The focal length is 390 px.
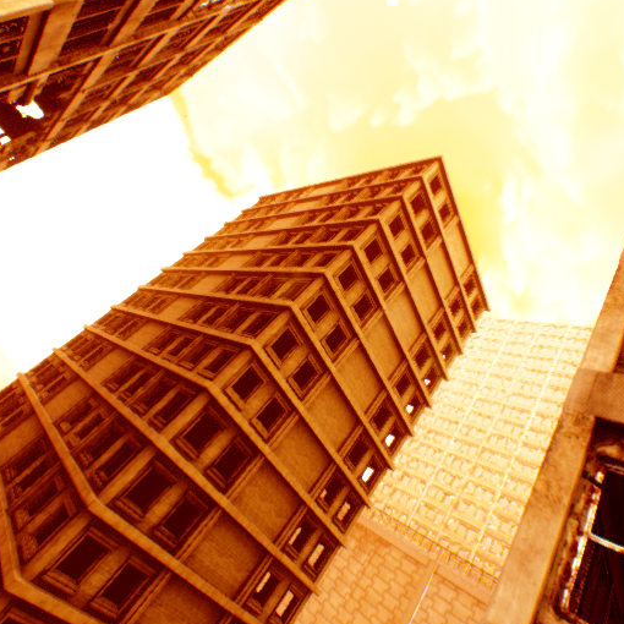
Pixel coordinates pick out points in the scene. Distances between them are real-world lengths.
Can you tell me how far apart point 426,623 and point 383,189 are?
4389cm

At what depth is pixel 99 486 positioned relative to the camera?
17.1m

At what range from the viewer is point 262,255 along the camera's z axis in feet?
103

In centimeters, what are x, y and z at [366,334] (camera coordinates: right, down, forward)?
(370, 147, 2582)

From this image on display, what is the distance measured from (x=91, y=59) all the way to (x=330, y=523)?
86.2ft

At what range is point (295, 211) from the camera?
36.1m

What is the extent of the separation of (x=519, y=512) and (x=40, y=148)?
216 feet

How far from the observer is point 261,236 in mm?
36055

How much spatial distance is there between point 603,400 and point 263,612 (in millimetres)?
24764

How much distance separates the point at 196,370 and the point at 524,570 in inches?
775

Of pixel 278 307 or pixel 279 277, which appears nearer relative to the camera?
pixel 278 307

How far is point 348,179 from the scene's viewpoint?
37.1m

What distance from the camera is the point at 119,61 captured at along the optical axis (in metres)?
17.5

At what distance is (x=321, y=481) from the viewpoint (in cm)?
2428

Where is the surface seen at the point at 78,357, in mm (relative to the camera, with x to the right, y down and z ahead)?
(-18182, 3548, 32135)

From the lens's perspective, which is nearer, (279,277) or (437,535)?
(279,277)

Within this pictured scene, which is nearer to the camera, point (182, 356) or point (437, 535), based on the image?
point (182, 356)

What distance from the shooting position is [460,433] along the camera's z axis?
66.3 m

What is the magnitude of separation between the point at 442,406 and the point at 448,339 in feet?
145

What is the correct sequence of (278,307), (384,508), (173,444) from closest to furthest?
(173,444)
(278,307)
(384,508)

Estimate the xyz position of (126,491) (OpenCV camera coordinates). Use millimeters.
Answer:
(-7641, 7435, 17077)

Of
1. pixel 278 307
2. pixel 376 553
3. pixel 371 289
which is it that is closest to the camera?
pixel 278 307

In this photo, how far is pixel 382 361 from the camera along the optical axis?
90.1 ft
